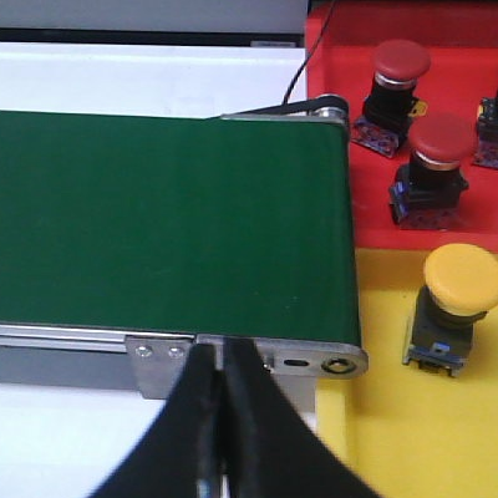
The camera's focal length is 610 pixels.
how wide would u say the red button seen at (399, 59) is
Something like 36 mm.

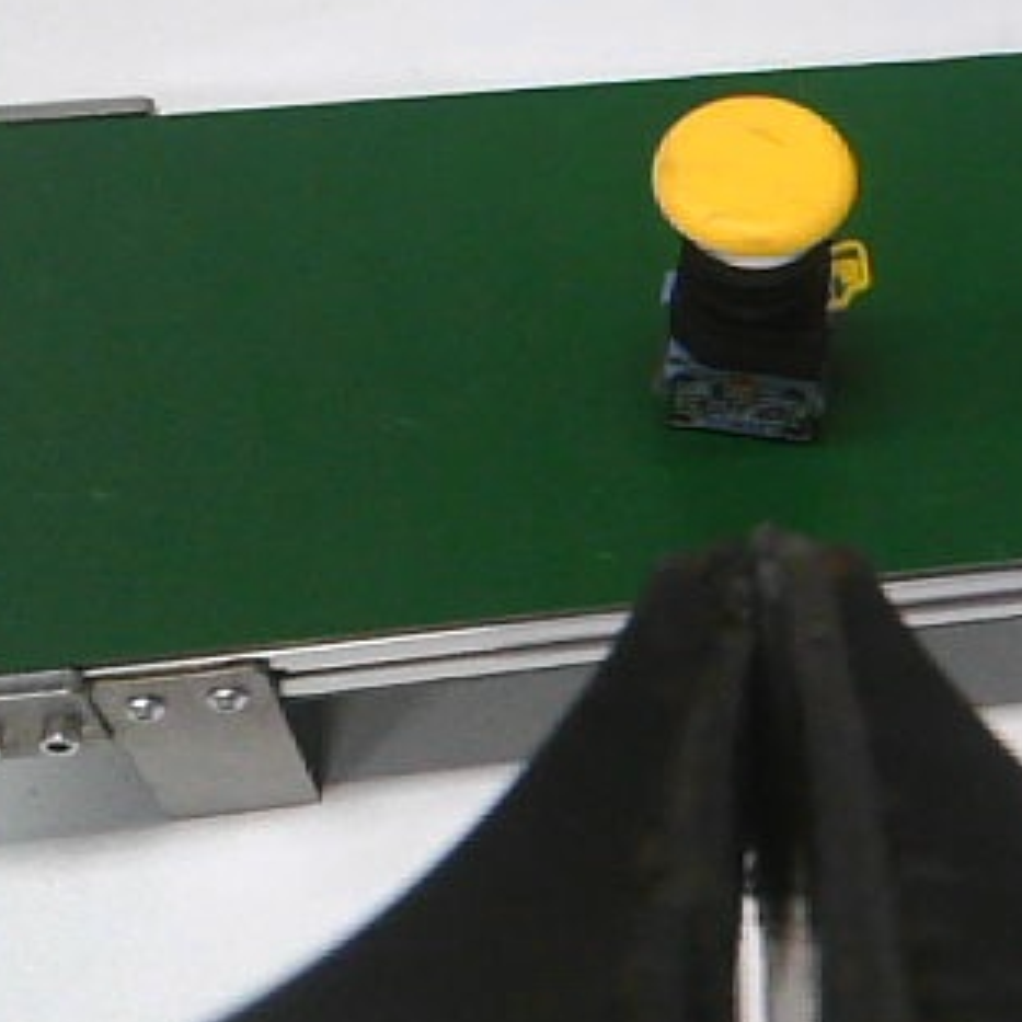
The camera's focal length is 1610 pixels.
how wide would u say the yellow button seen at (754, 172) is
Something like 37 mm.

